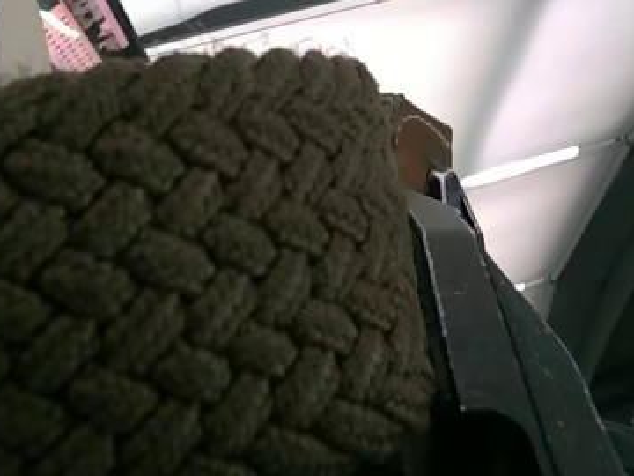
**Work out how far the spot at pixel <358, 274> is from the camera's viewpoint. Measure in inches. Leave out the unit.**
2.4

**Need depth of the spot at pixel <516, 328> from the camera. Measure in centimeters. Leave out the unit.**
7.0

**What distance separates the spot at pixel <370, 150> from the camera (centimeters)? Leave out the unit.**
6.5

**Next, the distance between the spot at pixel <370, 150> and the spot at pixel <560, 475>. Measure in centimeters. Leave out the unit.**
3.2

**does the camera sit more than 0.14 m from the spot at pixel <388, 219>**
no

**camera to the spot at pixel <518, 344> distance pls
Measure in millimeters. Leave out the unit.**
68

